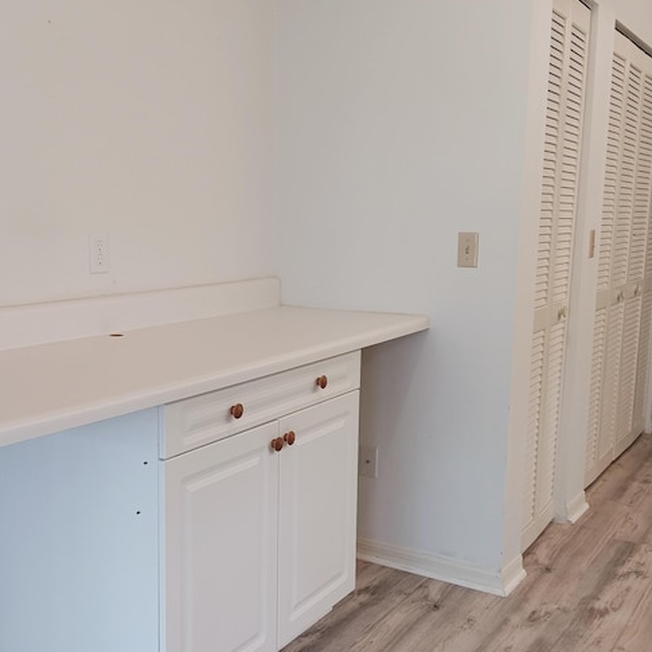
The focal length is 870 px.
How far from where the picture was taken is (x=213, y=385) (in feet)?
5.92

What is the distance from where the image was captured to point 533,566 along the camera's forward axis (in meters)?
2.98

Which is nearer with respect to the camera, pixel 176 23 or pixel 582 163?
pixel 176 23

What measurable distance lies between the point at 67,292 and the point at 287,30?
1.30 m

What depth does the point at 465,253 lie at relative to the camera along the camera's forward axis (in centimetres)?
273

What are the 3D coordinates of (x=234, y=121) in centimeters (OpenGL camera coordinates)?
(-29, 65, -282)

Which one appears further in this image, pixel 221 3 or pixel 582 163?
pixel 582 163

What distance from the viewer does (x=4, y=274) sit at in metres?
2.04

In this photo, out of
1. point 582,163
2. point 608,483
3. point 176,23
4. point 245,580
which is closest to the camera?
point 245,580

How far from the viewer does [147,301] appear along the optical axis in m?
2.43

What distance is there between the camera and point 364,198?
2.89 m

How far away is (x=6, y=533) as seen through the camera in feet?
6.45

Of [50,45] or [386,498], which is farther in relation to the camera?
[386,498]

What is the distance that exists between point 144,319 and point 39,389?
830mm

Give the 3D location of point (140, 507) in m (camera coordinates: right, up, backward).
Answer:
(-0.38, -0.37, -1.76)

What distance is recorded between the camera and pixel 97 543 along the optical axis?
6.01ft

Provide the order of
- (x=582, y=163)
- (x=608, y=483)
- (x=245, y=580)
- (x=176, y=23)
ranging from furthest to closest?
(x=608, y=483), (x=582, y=163), (x=176, y=23), (x=245, y=580)

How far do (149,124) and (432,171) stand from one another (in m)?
0.89

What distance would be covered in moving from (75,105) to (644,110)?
2797 mm

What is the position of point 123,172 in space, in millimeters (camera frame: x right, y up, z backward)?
(-550, 415, -2363)

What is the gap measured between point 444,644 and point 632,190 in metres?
2.40

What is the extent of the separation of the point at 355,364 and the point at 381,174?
718 millimetres

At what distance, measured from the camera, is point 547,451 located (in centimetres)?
325
